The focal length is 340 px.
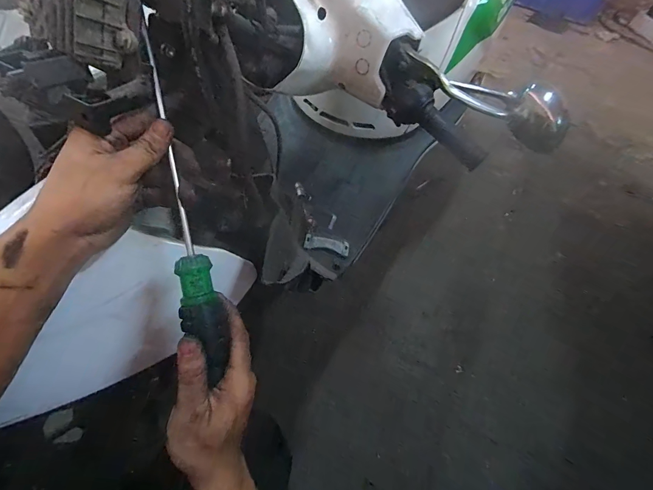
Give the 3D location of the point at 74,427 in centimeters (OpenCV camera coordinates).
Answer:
(-36.8, 26.7, 50.0)

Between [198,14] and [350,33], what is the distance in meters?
0.254

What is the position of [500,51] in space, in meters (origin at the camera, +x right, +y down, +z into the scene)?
(1.028, -1.143, 2.026)

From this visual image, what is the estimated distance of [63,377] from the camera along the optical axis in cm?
34.4

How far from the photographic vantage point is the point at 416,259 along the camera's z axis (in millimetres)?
1110

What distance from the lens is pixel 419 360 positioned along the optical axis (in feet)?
2.771

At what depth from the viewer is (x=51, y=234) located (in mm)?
239

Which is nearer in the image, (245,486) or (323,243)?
(245,486)

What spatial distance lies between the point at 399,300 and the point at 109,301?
0.821m

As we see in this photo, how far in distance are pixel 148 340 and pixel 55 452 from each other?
29.3 cm

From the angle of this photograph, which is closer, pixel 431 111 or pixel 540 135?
pixel 431 111

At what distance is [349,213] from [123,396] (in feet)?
1.733

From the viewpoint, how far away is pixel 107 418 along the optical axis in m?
0.524

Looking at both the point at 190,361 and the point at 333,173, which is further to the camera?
the point at 333,173

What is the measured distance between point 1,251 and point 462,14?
80.2 centimetres

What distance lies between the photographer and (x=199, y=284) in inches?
11.28

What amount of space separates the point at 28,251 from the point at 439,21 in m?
0.763

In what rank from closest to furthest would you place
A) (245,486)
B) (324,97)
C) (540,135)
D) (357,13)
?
(245,486) → (357,13) → (540,135) → (324,97)

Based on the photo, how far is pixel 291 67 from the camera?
0.477 m

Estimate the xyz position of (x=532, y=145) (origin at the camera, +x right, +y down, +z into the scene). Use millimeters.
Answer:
(374, -180, 619)

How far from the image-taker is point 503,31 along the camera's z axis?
2180 mm

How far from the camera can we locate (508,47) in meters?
1.993

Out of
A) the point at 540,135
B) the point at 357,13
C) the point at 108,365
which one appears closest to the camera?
the point at 108,365
